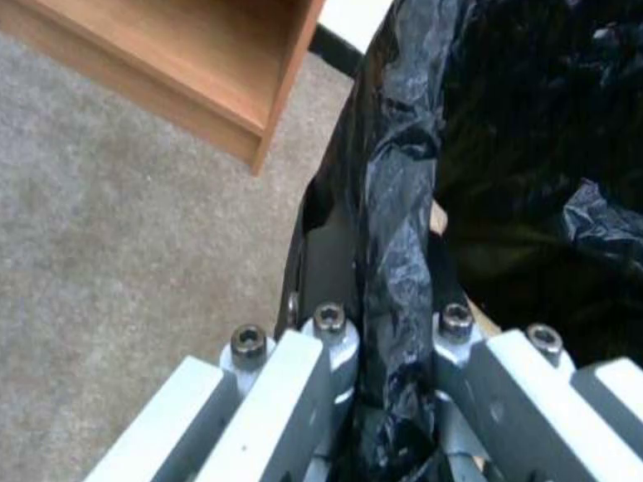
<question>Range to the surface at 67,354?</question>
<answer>The surface at 67,354 sits about 38.5 centimeters away.</answer>
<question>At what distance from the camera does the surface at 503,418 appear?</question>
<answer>It's 7.8 centimeters away.</answer>
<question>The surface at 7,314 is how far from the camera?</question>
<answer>Close to 37.7 centimeters.</answer>
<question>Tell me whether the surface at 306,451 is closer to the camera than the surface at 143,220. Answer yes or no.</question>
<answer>Yes</answer>
